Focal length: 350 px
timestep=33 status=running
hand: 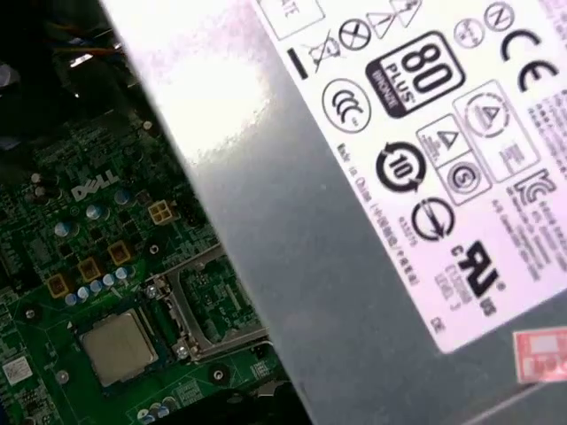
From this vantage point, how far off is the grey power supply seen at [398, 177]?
4.8 centimeters
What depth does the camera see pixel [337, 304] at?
4.8 centimeters
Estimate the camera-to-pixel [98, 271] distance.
18.3 centimeters
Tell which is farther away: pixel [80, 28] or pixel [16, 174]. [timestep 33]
pixel [16, 174]
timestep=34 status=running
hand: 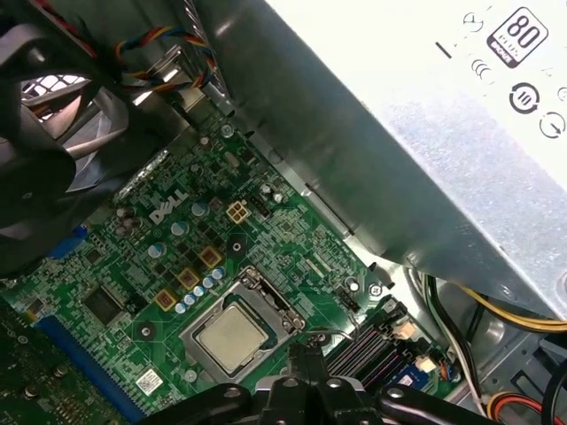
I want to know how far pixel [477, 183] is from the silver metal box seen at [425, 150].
1.3 centimeters
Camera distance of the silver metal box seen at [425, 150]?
7.4 centimeters
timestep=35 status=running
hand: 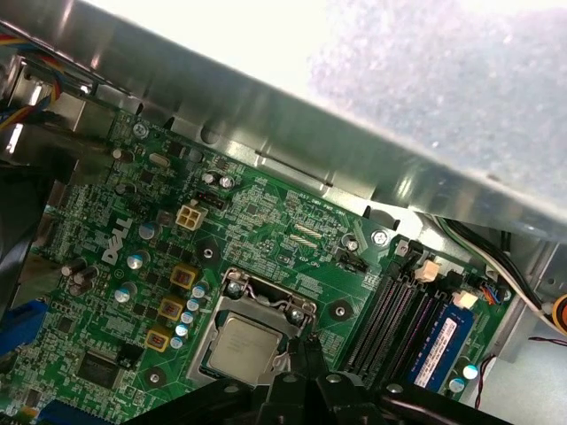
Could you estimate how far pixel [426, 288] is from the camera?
17.8 centimeters
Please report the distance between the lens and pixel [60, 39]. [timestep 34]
8.1 centimeters
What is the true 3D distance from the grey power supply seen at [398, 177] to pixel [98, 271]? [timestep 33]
17.9 centimeters
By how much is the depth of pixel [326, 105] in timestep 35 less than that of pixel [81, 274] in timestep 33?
15.2 centimeters
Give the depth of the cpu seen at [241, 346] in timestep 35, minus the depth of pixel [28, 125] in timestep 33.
4.7 centimeters
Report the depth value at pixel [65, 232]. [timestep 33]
18.3 centimeters
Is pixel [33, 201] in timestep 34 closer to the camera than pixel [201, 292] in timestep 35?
yes
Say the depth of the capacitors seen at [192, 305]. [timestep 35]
17.9 centimeters
